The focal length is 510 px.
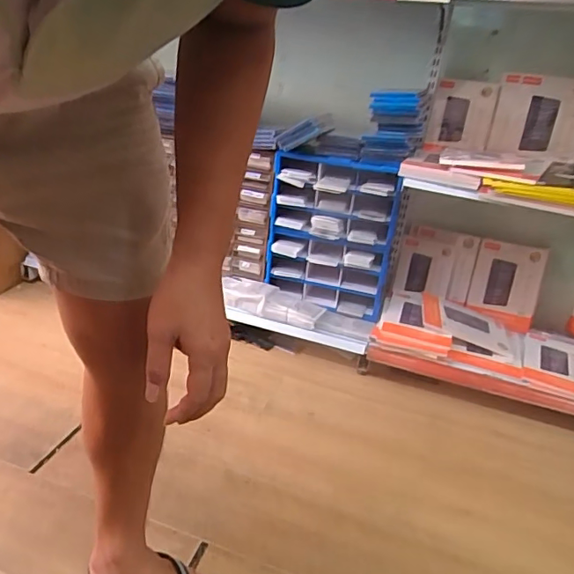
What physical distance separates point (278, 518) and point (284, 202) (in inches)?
33.18

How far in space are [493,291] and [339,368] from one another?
54.7 centimetres

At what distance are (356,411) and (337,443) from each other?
0.477 feet

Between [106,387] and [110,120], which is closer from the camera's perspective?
[110,120]

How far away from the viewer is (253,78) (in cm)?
48.9

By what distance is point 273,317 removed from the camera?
150.8cm

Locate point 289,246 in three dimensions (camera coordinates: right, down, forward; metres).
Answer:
(0.007, -0.123, 1.522)

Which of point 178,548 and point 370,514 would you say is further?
point 370,514

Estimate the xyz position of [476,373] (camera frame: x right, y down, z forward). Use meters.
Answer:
(0.547, 0.250, 1.464)

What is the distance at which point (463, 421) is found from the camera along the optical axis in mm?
1363

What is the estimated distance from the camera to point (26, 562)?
0.914 m

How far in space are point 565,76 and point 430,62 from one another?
36.0cm

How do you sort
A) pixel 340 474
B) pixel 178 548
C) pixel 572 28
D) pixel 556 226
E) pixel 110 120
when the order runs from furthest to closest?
1. pixel 556 226
2. pixel 572 28
3. pixel 340 474
4. pixel 178 548
5. pixel 110 120

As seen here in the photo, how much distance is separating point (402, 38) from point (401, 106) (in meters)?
0.281

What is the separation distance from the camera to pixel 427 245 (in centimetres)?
162.2

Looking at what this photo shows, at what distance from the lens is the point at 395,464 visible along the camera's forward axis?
121.9 cm

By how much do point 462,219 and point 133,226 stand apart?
127.5cm

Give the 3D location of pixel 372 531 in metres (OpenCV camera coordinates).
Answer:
(0.173, 0.491, 1.022)

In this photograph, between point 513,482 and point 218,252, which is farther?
point 513,482

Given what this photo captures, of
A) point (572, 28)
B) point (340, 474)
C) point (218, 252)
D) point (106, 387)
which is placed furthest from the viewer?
point (572, 28)

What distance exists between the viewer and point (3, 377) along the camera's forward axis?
1.265m

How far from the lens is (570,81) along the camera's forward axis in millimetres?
1364

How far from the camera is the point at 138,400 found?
2.352ft
